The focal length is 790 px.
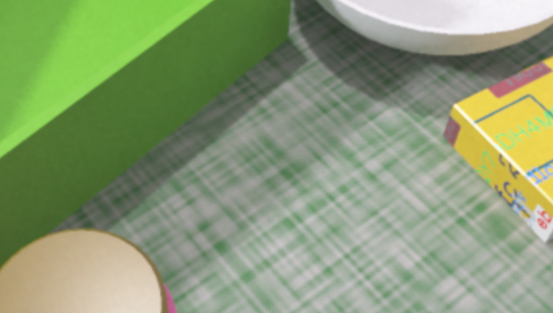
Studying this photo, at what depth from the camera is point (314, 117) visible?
444 mm

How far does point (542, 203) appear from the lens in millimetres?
392

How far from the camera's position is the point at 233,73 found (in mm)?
450

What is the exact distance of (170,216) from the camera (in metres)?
0.402

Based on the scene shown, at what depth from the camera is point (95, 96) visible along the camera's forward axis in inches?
14.03

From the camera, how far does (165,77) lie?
15.57 inches

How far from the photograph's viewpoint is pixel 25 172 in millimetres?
347
